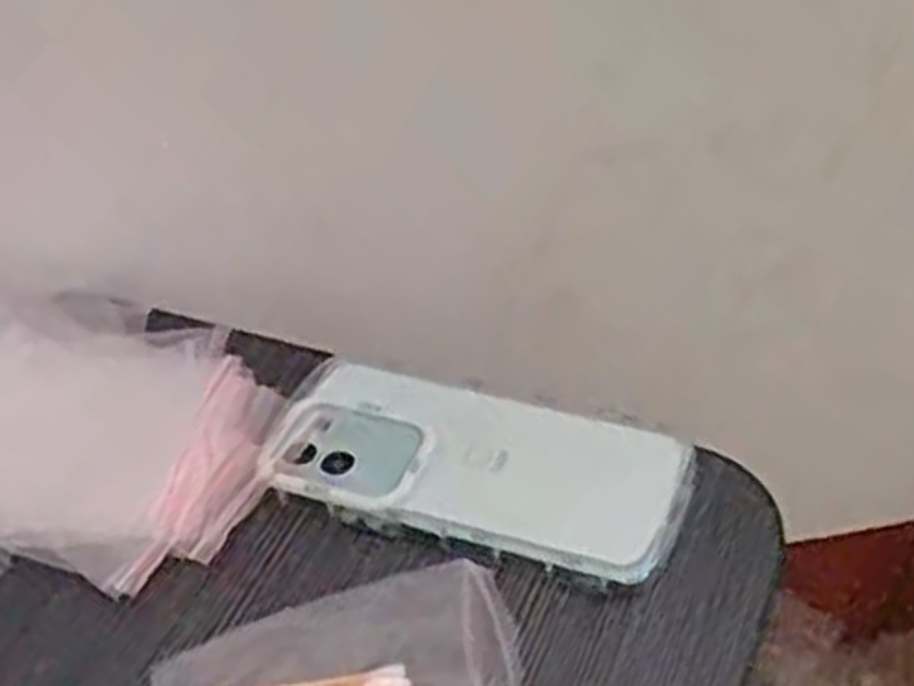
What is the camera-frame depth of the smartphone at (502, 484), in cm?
46.1
